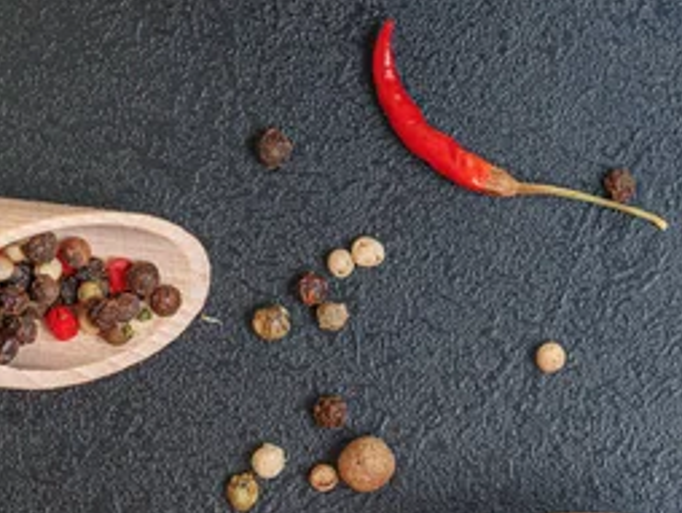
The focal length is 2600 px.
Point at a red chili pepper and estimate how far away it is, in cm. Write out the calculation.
Position in the image: (457, 151)
Edges: (374, 87), (667, 226)
Size in pixels = sqrt((667 - 374)^2 + (226 - 87)^2) = 324 px
Actual size ≈ 4.4 cm
Depth = focal length * actual size / size in pixels = 2600 * 4.4 / 324 = 35.3 cm
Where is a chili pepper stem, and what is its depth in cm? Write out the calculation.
Position in the image: (589, 200)
Edges: (516, 186), (667, 221)
Size in pixels = sqrt((667 - 516)^2 + (221 - 186)^2) = 155 px
Actual size ≈ 2.1 cm
Depth = focal length * actual size / size in pixels = 2600 * 2.1 / 155 = 35.2 cm
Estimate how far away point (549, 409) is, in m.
0.36
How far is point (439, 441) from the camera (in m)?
0.36
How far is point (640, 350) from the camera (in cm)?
35.9
